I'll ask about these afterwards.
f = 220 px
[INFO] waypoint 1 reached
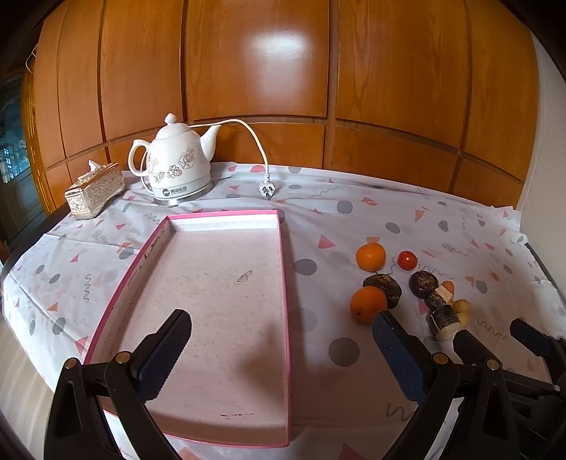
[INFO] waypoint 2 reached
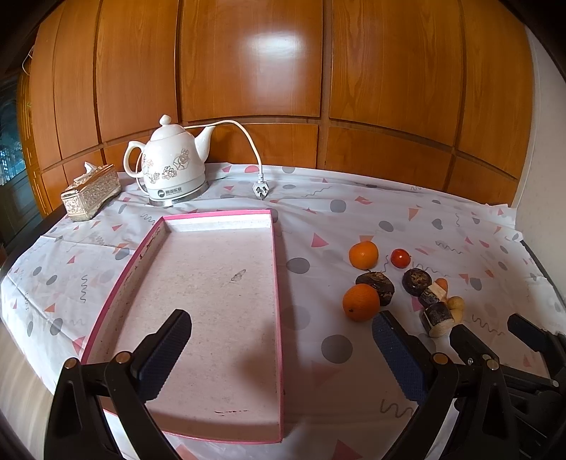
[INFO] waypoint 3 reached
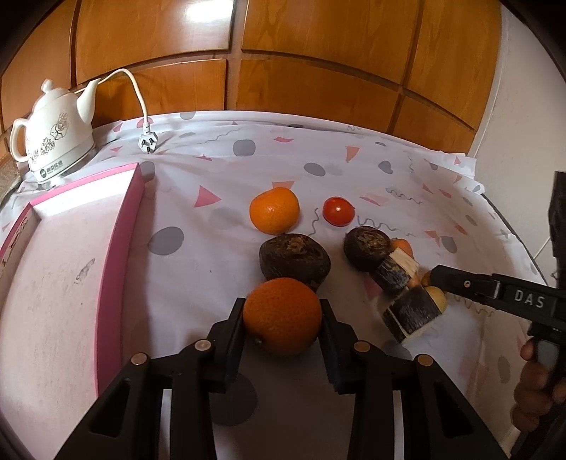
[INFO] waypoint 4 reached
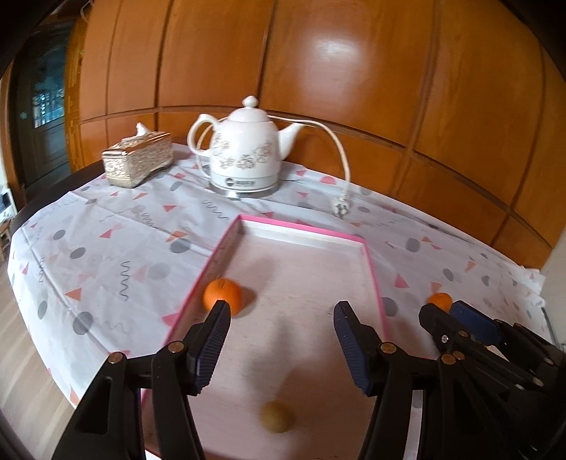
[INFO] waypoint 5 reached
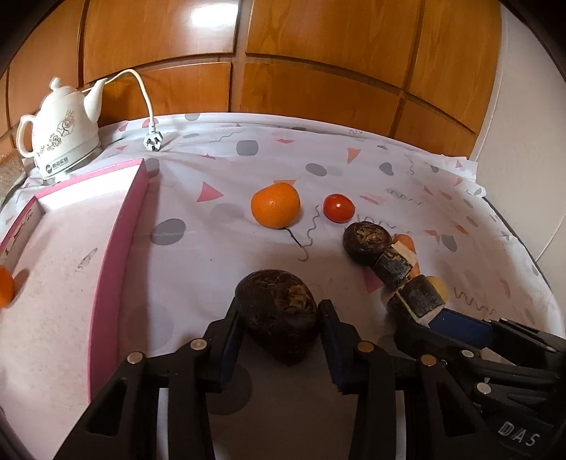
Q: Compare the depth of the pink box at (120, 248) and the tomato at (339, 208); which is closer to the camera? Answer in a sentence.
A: The pink box is closest.
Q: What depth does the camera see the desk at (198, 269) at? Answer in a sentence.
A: I'd say 13.6 centimeters.
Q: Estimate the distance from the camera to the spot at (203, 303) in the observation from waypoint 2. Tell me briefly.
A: Looks like 22.1 centimeters.
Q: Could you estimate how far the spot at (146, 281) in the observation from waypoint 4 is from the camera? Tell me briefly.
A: Roughly 22.2 centimeters.
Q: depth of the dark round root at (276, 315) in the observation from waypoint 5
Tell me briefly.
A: Depth: 8.9 centimeters.
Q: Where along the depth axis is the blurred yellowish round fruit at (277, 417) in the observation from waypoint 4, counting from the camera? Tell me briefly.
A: Estimated at 11.8 centimeters.
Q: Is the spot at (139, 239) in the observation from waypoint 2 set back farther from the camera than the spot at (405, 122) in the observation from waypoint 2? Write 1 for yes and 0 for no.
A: 0
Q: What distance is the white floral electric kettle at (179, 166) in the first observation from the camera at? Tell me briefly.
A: Depth: 38.5 centimeters.
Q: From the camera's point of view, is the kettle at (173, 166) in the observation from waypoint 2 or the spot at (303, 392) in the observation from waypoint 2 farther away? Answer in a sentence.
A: The kettle at (173, 166) in the observation from waypoint 2 is further.
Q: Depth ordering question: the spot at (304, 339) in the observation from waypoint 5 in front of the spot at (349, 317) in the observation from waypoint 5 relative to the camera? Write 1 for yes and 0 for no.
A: 1
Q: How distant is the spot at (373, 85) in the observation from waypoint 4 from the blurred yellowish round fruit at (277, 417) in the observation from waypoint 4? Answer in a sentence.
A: I get 56.8 centimeters.
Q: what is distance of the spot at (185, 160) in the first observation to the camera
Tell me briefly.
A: Around 38.6 centimeters.
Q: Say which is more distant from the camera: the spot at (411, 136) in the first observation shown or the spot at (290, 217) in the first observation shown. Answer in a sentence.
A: That would be the spot at (411, 136) in the first observation shown.
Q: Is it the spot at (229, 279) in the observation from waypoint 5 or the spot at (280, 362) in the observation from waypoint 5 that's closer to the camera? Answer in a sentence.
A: The spot at (280, 362) in the observation from waypoint 5 is nearer.
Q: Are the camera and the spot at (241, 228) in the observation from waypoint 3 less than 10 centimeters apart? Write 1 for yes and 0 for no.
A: 0
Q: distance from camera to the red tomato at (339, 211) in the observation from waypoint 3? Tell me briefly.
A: 19.1 centimeters from the camera.
